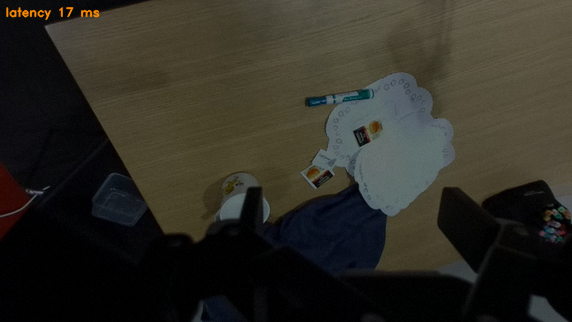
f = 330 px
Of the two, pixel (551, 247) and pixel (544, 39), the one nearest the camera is pixel (551, 247).
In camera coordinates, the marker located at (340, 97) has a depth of 0.616 metres.
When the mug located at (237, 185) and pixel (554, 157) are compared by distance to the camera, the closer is the mug located at (237, 185).
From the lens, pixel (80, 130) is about 1.222 metres away.
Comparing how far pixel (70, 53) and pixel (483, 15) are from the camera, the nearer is pixel (70, 53).
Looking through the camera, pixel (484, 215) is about 0.127 metres away.
